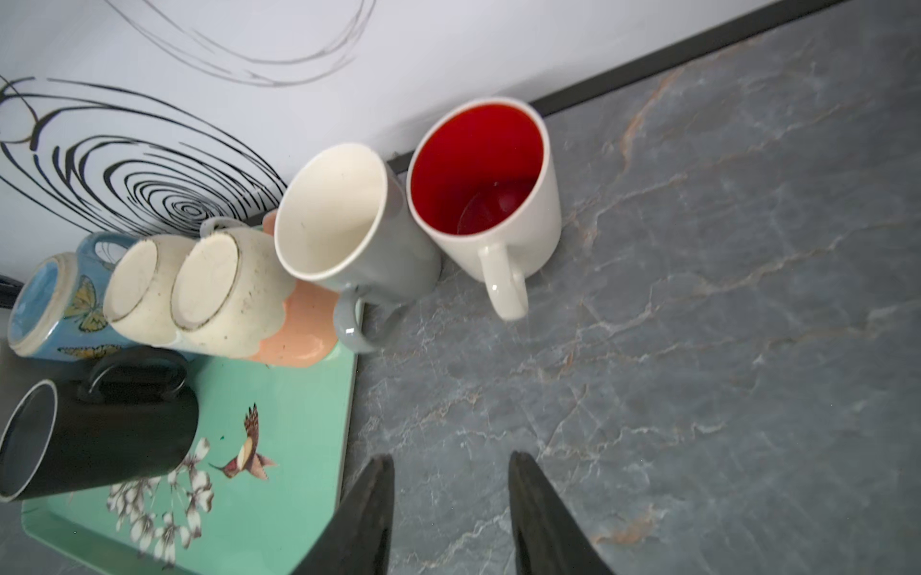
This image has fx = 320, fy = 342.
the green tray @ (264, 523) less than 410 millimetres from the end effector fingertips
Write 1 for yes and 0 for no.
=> 1
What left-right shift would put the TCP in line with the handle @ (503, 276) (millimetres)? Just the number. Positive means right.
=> 26
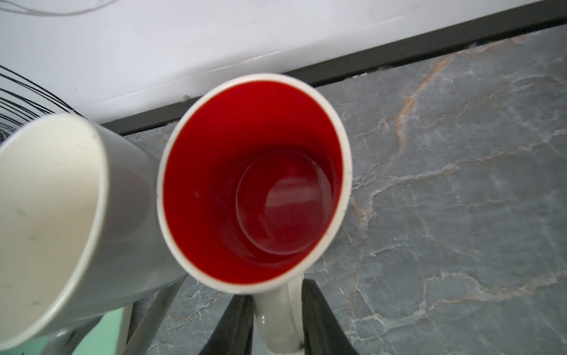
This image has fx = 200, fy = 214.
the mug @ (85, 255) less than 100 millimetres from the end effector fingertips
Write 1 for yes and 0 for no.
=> 1
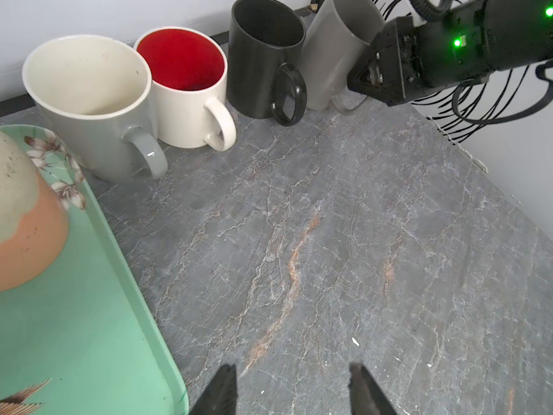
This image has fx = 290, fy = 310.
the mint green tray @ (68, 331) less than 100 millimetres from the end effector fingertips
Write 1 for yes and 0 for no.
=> 0
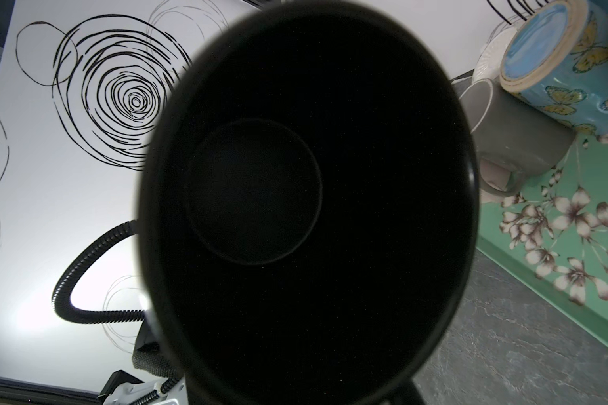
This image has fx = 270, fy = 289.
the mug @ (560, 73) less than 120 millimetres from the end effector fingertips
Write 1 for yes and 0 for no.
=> 0
